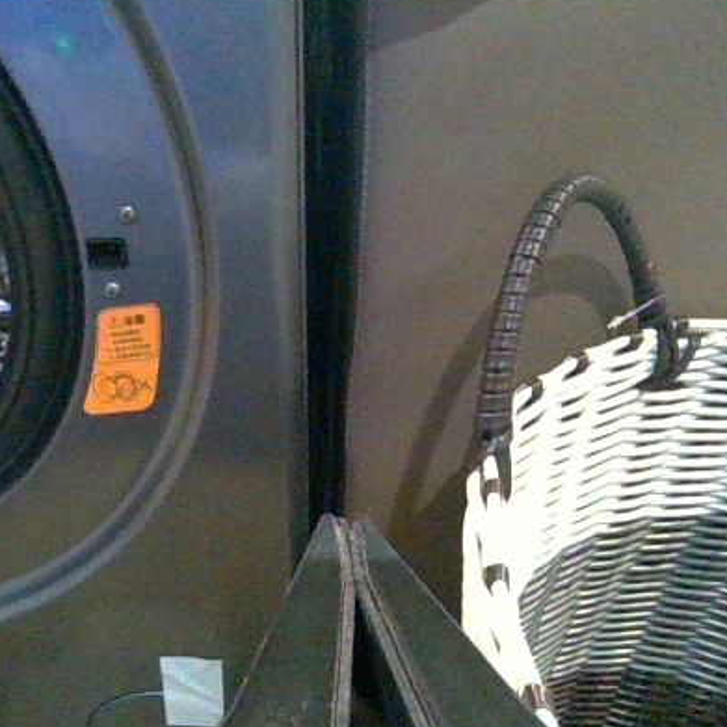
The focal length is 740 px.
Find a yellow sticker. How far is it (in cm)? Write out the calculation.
Location: (125, 361)
Edge pixels: (95, 355), (161, 365)
Apparent size = √((161 − 95)² + (365 − 355)²) = 67 px
Real size ≈ 3.2 cm
Depth = focal length × real size / apparent size = 740 × 3.2 / 67 = 35.3 cm
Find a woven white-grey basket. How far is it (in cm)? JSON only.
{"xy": [709, 528], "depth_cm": 39.3}
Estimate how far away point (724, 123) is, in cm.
30.1
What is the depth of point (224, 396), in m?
0.361
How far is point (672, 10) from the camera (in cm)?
28.1
